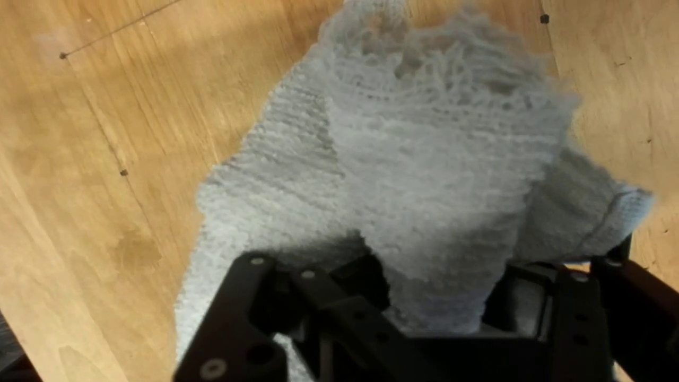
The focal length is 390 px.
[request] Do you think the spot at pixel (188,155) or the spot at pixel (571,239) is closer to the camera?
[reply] the spot at pixel (571,239)
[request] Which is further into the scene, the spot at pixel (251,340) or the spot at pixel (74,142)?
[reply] the spot at pixel (74,142)
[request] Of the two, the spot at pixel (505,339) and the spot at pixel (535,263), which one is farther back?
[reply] the spot at pixel (535,263)
